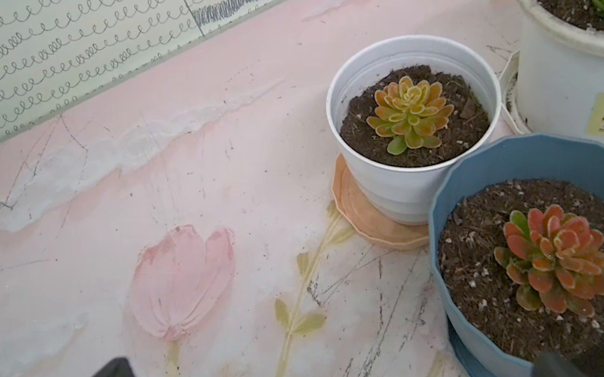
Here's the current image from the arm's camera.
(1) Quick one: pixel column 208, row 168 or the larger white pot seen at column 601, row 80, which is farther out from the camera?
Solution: pixel column 208, row 168
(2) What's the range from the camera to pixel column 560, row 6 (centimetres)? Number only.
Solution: 32.1
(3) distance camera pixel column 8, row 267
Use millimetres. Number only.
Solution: 499
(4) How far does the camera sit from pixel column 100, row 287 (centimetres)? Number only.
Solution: 45.1
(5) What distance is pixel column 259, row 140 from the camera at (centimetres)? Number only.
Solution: 48.9
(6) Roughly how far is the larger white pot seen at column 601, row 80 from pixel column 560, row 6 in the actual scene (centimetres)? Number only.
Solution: 8.3
